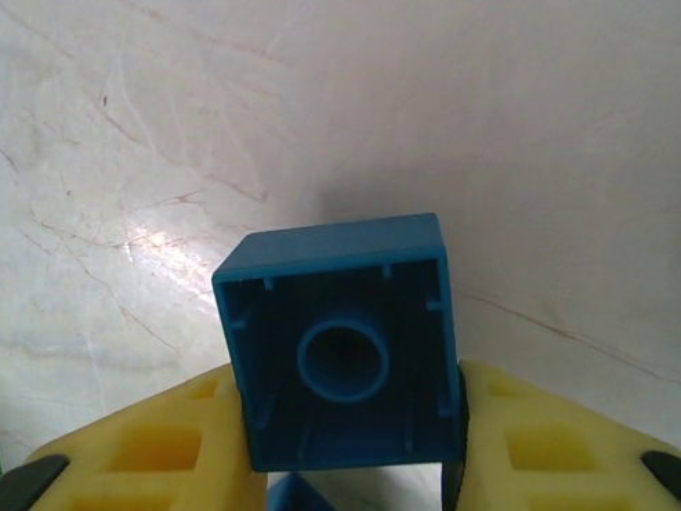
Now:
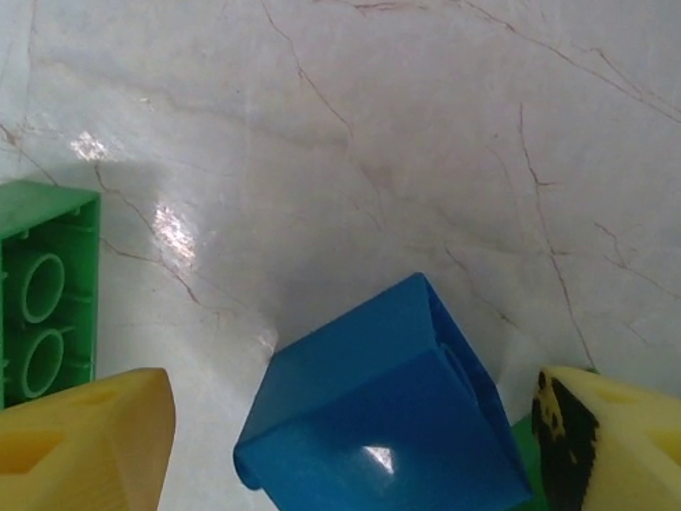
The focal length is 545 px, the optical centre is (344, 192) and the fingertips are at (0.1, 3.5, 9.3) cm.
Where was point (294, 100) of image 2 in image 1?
[125, 334]
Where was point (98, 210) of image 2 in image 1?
out of view
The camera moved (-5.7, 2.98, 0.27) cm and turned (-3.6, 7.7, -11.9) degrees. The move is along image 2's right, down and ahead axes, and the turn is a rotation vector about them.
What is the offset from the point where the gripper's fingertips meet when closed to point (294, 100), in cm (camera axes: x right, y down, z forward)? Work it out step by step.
Same point in image 1: (125, 334)
Lens distortion: small
With the camera's turn undone = (125, 334) rotated by (3.6, -7.7, 11.9) degrees = (15, 248)
Parallax in x = 15 - 294 = -279 px
Pixels from centre = 15 - 344 = -329 px
Depth = (focal length * move right - pixels from centre * move ahead) / parallax = (545 * (-5.7) - (-329) * 0.27) / (-279) = (-3106.5 - (-88.83)) / (-279) = -3017.67 / (-279) = 10.8 cm
Right of the camera = (x - centre x) * depth / focal length = (294 - 344) * 10.8 / 545 = -1.0 cm
Down from the camera = (y - centre y) * depth / focal length = (100 - 192) * 10.8 / 545 = -1.8 cm
Offset = (right, down, depth) - fingertips = (-1.0, -1.8, 10.8) - (0.1, 3.5, 9.3) = (-1.1, -5.3, 1.5) cm
Would the fingertips close on that exact spot? no
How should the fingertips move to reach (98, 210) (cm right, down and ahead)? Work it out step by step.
Same point in image 1: out of view, so can't triangulate
Estimated depth ~ 11.5 cm
Right of the camera = (x - centre x) * depth / focal length = (98 - 344) * 11.5 / 545 = -5.2 cm
Down from the camera = (y - centre y) * depth / focal length = (210 - 192) * 11.5 / 545 = 0.4 cm
Offset = (right, down, depth) - fingertips = (-5.2, 0.4, 11.5) - (0.1, 3.5, 9.3) = (-5.3, -3.1, 2.2) cm
Would the fingertips close on that exact spot? no
